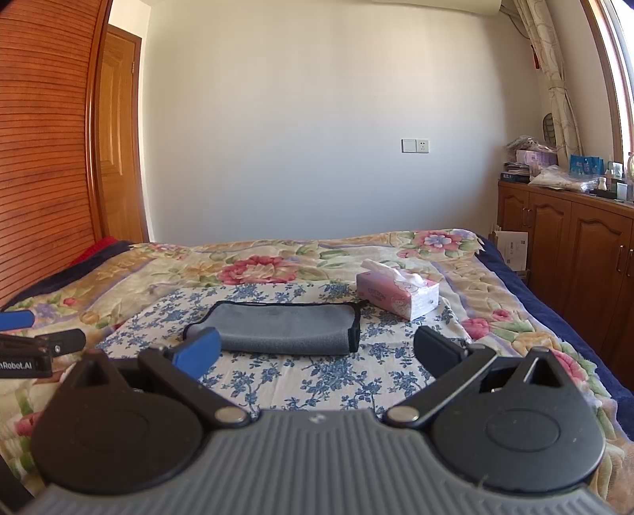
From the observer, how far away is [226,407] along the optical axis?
0.190 feet

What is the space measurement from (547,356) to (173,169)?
227.4cm

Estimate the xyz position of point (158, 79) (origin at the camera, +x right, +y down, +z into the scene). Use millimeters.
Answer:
(-1232, -1386, 1692)

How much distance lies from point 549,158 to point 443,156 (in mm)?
716

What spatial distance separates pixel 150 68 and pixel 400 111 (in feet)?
6.338

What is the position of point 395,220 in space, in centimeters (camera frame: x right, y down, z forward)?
(49.5, -25.5, 185.5)

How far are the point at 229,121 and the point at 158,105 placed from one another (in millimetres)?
654

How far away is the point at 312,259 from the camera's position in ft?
3.319

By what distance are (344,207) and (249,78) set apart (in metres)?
1.106

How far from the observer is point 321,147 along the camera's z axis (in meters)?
1.774

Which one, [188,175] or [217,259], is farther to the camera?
[188,175]

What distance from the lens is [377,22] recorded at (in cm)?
146.6

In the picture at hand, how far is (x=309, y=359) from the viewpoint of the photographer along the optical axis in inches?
17.20

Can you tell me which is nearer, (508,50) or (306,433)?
(306,433)

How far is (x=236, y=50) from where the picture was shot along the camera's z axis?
1609mm

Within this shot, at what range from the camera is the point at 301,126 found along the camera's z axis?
1747 millimetres

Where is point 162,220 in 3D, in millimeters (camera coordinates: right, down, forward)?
(-1219, -302, 2043)

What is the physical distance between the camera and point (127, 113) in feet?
5.380

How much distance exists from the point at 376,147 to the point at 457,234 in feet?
3.035

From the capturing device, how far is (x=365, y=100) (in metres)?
1.653

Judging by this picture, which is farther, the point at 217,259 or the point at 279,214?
the point at 279,214

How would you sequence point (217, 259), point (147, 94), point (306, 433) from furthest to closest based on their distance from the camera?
point (147, 94)
point (217, 259)
point (306, 433)

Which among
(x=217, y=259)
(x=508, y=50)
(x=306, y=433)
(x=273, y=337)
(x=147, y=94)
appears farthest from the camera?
(x=147, y=94)
